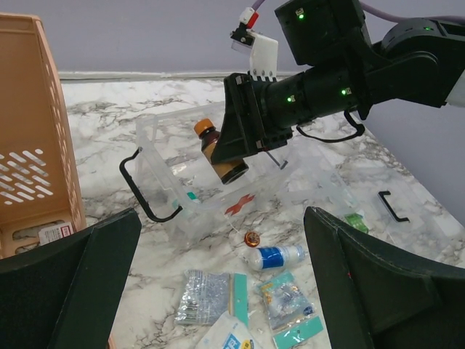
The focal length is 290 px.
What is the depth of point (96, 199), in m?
0.425
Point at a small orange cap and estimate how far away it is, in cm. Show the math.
Location: (204, 123)
Edge pixels: (195, 131), (210, 121)
Apparent size = sqrt((210 - 195)**2 + (131 - 121)**2) = 18 px
Physical size ~ 2.7 cm
Distance from the camera = focal length * physical size / apparent size = 290 * 2.7 / 18 = 43.5 cm
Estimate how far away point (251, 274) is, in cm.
43.1
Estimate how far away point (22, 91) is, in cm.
24.1
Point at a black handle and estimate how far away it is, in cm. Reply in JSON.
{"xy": [138, 194], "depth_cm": 36.0}
